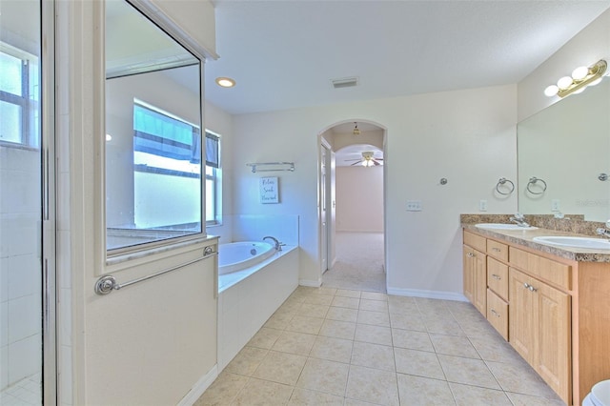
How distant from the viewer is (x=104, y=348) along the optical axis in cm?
97

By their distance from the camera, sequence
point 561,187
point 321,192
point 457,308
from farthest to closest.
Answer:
point 321,192, point 457,308, point 561,187

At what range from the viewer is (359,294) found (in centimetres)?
308

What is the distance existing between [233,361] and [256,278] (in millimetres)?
644

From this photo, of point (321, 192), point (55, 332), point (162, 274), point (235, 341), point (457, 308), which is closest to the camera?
point (55, 332)

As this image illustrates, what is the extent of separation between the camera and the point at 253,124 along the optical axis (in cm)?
351

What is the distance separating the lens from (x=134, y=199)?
1.42m

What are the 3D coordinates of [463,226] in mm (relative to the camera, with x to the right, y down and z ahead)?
(1778, 262, 2775)

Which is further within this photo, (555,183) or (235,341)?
(555,183)

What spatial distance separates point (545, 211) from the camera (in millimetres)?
2395

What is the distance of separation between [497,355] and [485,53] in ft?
7.92

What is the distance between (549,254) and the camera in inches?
56.9

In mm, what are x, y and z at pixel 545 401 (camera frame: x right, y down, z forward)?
(1382, 1141, 1423)

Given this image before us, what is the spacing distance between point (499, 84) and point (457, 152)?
0.81 m

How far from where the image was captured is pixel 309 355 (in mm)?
1863

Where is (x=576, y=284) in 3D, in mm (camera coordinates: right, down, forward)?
(1380, 415, 1261)

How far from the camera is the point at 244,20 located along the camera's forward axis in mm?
1675

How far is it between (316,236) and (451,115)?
2.16 metres

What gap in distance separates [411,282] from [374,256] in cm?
209

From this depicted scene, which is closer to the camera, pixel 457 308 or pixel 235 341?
pixel 235 341

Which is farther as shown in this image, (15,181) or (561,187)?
(561,187)

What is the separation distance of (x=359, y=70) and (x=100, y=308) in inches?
99.4

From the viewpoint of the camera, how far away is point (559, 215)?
2.21 m
